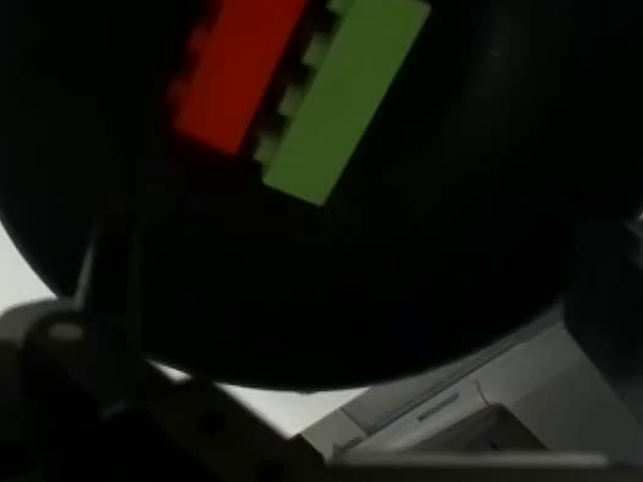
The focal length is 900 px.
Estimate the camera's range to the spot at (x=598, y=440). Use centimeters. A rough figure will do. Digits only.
112
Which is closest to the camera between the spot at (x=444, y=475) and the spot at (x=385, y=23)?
spot at (x=444, y=475)
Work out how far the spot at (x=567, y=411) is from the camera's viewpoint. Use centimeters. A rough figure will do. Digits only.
109
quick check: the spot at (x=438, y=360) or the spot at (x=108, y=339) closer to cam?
spot at (x=108, y=339)
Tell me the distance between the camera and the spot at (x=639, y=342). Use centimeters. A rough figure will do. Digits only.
15
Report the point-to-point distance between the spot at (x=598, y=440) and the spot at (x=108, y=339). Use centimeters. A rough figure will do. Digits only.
108
